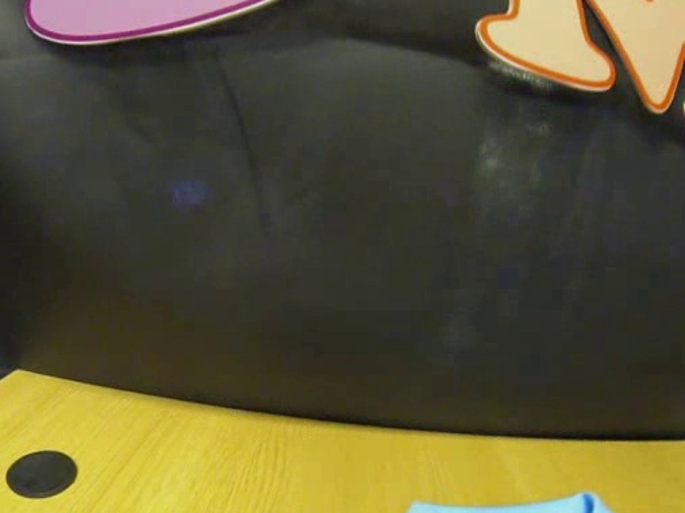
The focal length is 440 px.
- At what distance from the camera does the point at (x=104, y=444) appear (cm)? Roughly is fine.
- 25 cm.
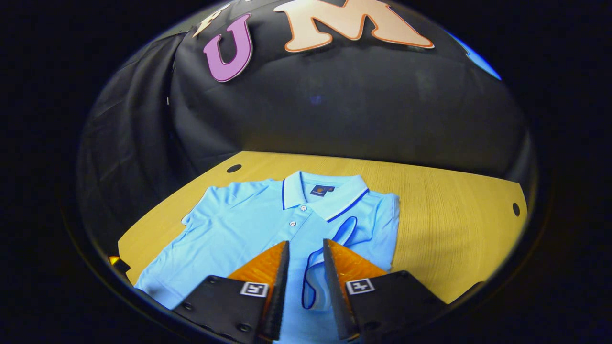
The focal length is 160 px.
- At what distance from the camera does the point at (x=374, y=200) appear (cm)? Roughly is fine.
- 25 cm.
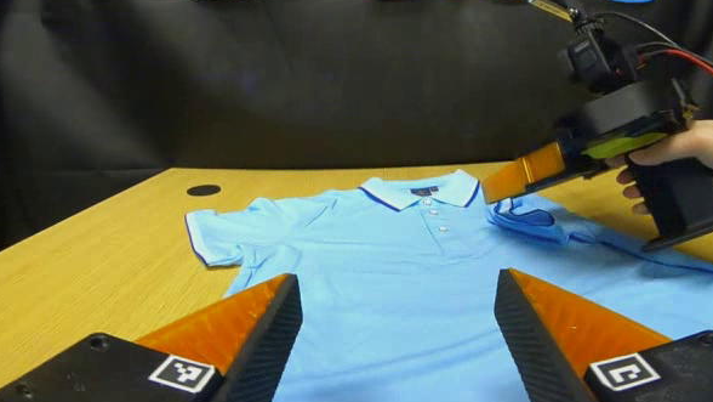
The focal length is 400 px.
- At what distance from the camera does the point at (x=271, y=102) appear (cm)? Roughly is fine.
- 62 cm.
